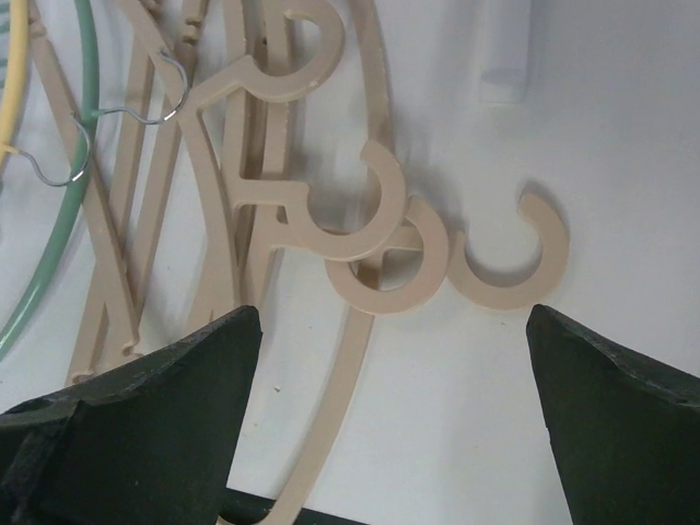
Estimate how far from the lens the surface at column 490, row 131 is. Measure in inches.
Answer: 12.0
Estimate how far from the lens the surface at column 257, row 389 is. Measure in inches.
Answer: 12.7
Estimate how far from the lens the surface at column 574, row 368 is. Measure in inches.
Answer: 4.2
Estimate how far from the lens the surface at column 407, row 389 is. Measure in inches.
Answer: 11.7
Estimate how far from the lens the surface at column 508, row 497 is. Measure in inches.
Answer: 10.8
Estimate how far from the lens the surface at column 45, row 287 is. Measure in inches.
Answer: 14.4
